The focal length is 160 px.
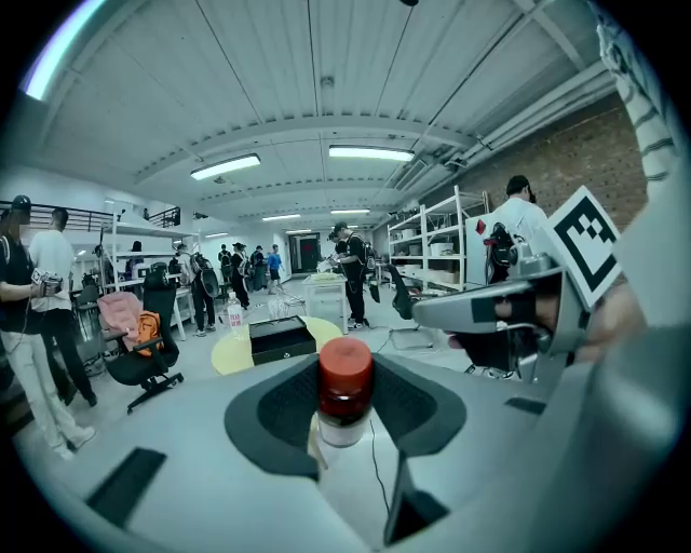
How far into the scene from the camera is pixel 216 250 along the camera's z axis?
4470mm

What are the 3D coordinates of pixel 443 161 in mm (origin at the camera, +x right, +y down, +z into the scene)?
(1727, -2012, 2252)

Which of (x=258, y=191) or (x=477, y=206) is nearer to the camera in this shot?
(x=477, y=206)

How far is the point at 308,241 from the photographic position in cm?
524.5

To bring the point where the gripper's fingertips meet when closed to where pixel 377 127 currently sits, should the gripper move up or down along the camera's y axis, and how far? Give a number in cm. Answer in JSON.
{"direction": "up", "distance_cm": 193.9}

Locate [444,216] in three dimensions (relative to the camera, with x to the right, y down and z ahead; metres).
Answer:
(2.047, -1.225, 2.938)

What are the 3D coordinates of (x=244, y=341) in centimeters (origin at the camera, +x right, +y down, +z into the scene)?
(-47.3, 31.2, 67.2)

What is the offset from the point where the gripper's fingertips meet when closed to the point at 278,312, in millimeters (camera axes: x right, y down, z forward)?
(-403, 164, 806)

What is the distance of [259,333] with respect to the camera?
2.044 feet

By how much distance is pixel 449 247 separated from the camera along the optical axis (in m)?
2.507

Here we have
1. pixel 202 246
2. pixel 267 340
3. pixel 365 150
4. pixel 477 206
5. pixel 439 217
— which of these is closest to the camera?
pixel 267 340

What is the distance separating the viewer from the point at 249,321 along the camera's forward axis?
9.182ft

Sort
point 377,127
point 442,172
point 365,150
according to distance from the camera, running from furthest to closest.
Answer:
point 442,172 → point 365,150 → point 377,127

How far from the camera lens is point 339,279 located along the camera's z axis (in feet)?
7.383

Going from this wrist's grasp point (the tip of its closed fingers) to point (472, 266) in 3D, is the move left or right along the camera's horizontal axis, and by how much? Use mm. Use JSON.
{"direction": "right", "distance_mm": 1660}

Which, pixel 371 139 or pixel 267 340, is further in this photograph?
pixel 371 139

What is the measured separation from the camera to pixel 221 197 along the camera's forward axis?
3344mm

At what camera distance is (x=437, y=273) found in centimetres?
258.0

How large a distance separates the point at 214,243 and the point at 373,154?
17.330 ft

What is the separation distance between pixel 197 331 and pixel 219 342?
2.426 metres

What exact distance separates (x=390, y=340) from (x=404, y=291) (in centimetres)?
74.2

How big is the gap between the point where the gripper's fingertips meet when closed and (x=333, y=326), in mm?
767

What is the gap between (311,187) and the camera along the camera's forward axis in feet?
11.503

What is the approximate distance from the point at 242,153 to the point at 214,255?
3823 millimetres

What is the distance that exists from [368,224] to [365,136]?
315.0cm

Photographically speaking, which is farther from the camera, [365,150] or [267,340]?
[365,150]

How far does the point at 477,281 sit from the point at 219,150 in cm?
406.6
